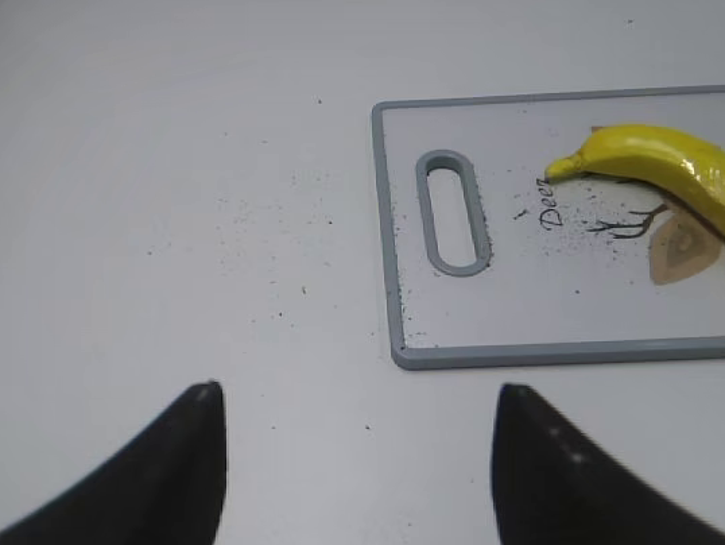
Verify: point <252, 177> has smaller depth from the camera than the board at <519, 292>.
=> no
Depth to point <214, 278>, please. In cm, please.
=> around 41 cm
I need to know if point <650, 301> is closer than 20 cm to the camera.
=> no
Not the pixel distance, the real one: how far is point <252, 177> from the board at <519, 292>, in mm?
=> around 201 mm
